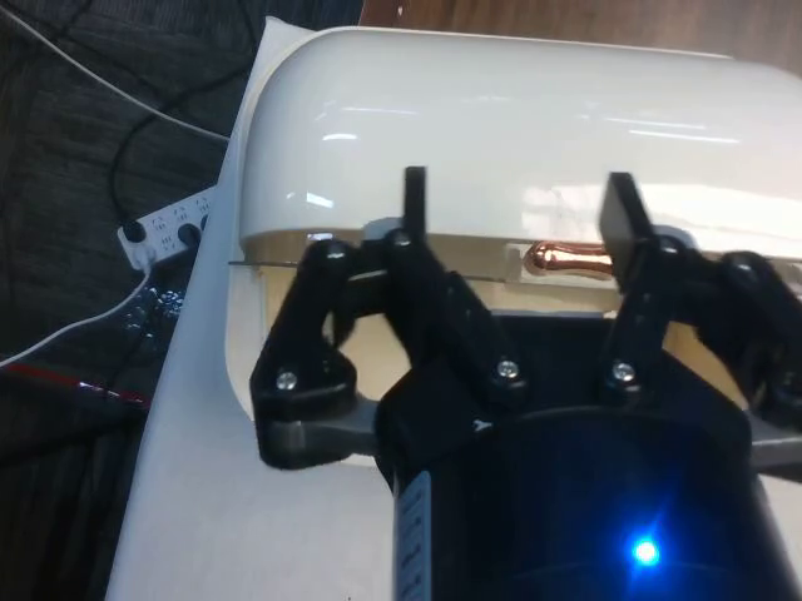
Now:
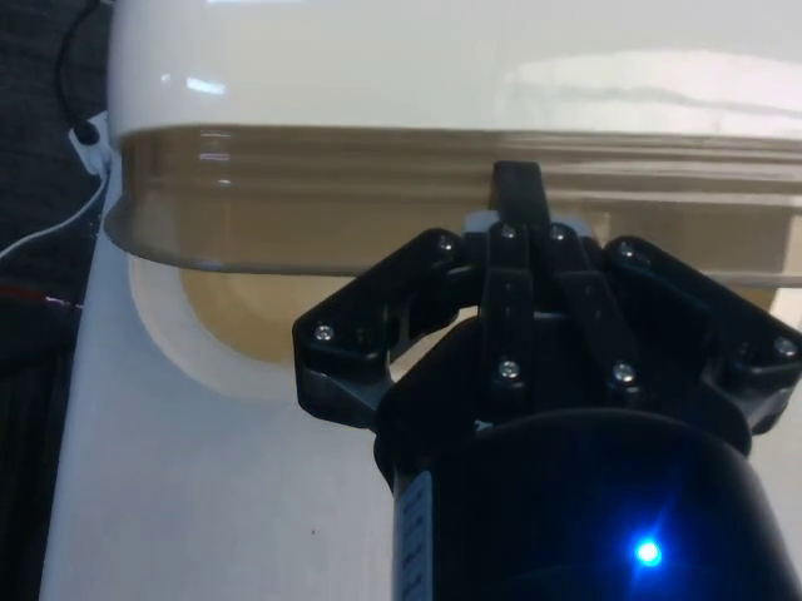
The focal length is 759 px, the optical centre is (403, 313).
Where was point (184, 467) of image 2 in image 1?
[237, 530]
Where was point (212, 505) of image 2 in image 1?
[260, 567]
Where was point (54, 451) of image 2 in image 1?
[76, 533]
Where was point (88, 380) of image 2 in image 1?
[157, 446]
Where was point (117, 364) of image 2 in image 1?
[184, 433]
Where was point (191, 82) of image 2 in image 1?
[309, 197]
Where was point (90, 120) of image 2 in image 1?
[139, 220]
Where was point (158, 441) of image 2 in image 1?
[215, 504]
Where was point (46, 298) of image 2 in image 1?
[80, 384]
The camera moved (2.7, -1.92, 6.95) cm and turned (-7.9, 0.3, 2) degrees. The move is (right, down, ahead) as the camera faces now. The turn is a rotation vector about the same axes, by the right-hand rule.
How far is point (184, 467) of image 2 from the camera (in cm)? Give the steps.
Same point in image 1: (237, 530)
Lens distortion: small
Corrected for the turn = (237, 530) rotated by (7.9, -0.3, -2) degrees = (243, 426)
Shift in x = 243 − 184 = 59 px
Pixels from centre = 243 − 403 = -160 px
Depth = (focal length × move right − pixels from centre × move ahead) / shift = (759 × 2.7 − (-160) × 6.95) / 59 = (2049.3 − (-1112)) / 59 = 3161.3 / 59 = 53.6 cm
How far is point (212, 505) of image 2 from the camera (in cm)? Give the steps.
Same point in image 1: (260, 567)
Lens distortion: small
Corrected for the turn = (260, 567) rotated by (7.9, -0.3, -2) degrees = (268, 460)
Shift in x = 268 − 212 = 56 px
Pixels from centre = 268 − 403 = -135 px
Depth = (focal length × move right − pixels from centre × move ahead) / shift = (759 × 2.7 − (-135) × 6.95) / 56 = (2049.3 − (-938.25)) / 56 = 2987.55 / 56 = 53.3 cm
